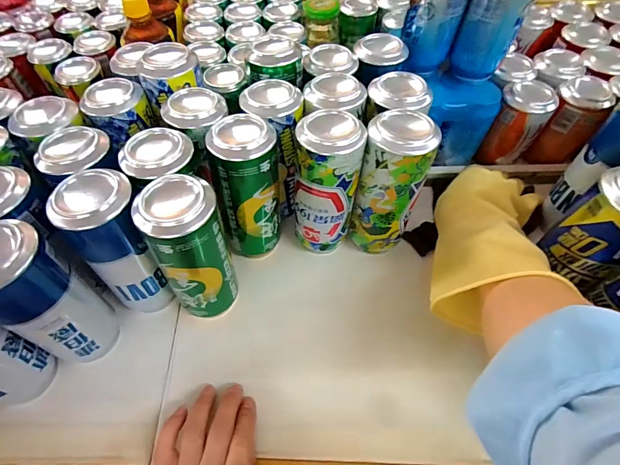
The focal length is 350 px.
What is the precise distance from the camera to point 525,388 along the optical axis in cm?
20.9

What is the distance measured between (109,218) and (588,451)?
0.32 meters

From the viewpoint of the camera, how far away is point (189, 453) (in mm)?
282

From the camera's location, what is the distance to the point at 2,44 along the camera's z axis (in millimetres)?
437

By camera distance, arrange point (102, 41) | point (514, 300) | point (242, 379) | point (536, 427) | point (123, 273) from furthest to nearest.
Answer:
point (102, 41), point (242, 379), point (123, 273), point (514, 300), point (536, 427)

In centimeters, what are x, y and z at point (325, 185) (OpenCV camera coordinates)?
(1.3, -4.3, 33.0)

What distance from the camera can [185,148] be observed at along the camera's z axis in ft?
1.00

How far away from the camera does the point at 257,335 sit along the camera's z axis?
37.8 centimetres

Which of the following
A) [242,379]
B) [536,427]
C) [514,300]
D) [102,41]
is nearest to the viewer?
[536,427]

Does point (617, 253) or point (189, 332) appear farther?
point (189, 332)

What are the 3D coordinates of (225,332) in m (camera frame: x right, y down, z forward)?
(-0.094, 0.108, 0.374)

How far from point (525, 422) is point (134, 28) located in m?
0.55

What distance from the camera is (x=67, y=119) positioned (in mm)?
336

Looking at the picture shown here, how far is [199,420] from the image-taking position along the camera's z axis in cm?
30.1

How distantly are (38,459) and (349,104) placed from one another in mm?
473

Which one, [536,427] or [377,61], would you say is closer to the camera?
[536,427]

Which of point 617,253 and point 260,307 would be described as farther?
point 260,307

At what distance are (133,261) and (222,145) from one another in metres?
0.14

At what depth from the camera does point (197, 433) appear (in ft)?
0.95

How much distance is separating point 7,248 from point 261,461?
0.26m

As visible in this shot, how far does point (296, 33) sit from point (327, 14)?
51mm

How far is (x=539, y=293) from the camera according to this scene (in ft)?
0.88

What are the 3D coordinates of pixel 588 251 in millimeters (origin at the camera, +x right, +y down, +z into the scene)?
(224, 16, 306)
